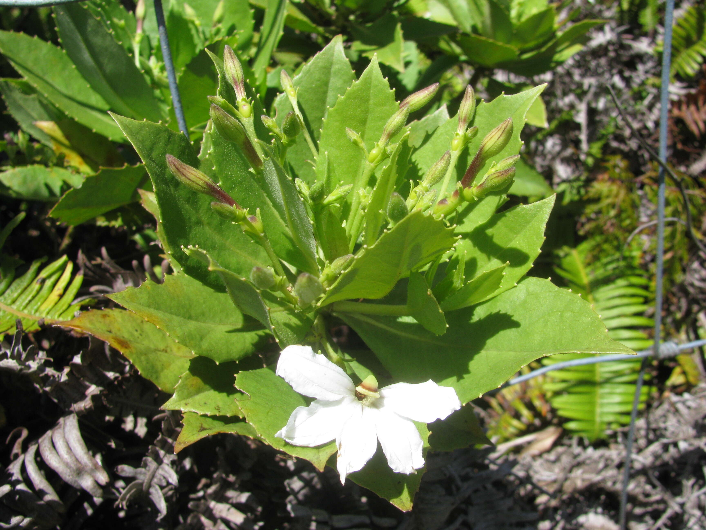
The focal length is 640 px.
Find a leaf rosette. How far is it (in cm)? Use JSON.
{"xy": [343, 257], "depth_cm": 15.7}
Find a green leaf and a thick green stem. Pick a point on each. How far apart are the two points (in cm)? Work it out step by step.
Green leaf: at (488, 339), depth: about 16.7 cm
Thick green stem: at (371, 308), depth: about 17.8 cm
Gap across the image: about 3.1 cm
Depth gap = 17.8 - 16.7 = 1.1 cm
Straight-line distance = sqrt(gap across the image^2 + depth gap^2) = sqrt(3.1^2 + 1.1^2) = 3.3 cm
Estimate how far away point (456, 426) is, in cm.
18.4
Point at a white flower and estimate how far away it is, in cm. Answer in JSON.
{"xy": [360, 412], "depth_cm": 15.3}
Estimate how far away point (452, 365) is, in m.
0.17
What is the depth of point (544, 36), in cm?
26.3
